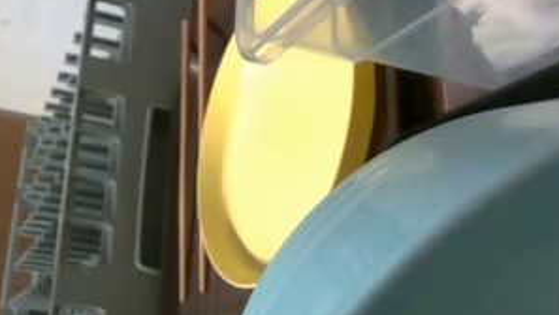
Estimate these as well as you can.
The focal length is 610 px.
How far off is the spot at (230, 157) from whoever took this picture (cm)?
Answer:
42.1 cm.
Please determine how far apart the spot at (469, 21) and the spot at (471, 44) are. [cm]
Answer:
1.8 cm.
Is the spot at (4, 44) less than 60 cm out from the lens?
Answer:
No.
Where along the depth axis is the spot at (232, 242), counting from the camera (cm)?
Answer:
39.3 cm.
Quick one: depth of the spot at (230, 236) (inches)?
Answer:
15.6 in.
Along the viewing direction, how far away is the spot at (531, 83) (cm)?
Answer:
17.6 cm.
